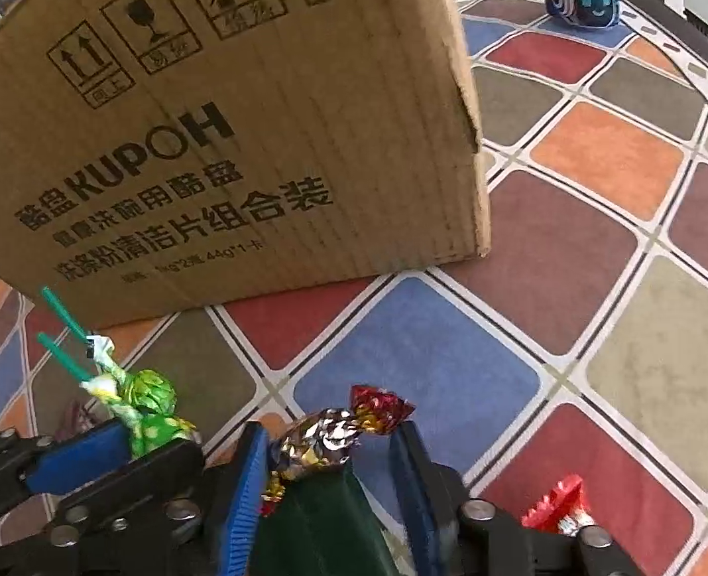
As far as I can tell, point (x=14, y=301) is 0.28 metres from the camera.
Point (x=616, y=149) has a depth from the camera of 0.16 metres.
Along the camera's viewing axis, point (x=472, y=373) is 0.13 metres out.
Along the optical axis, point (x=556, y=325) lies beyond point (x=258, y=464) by 0.03 metres.
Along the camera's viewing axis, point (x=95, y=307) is 0.18 metres out.
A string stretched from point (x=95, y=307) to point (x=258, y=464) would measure 0.14 metres.
